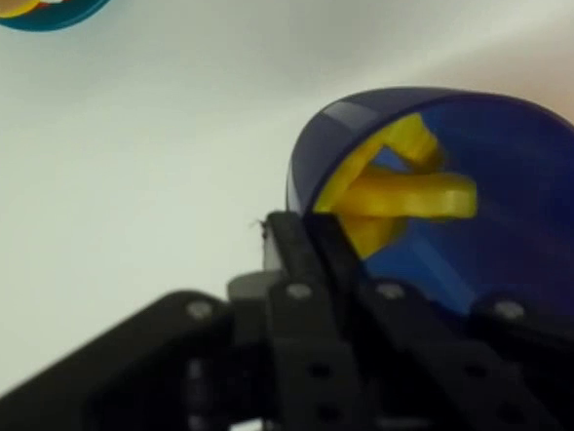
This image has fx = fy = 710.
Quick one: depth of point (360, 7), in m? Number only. 0.297
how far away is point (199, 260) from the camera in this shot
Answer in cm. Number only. 35.9
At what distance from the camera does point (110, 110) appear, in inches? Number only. 12.7
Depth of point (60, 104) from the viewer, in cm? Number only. 32.3
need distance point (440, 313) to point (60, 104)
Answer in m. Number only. 0.243
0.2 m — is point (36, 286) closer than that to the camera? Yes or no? No.
